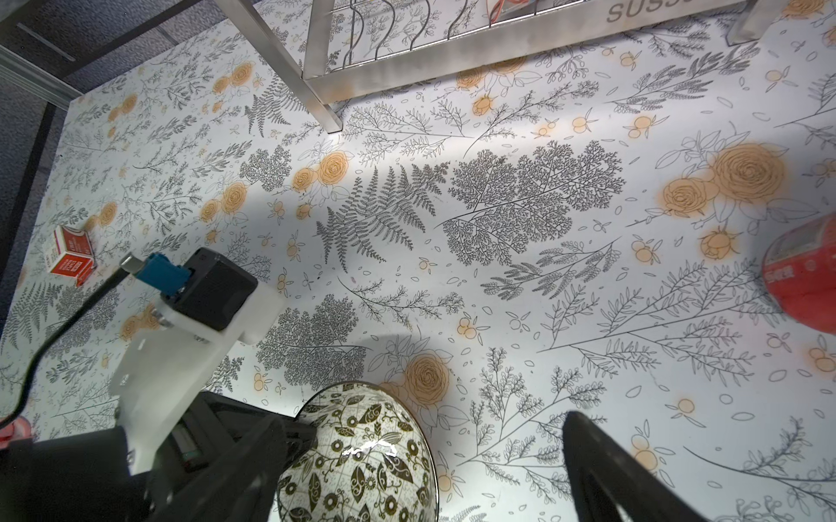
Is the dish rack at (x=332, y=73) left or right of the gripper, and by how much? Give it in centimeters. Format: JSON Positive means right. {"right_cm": -8.8}
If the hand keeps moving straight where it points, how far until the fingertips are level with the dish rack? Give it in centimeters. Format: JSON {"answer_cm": 26.1}
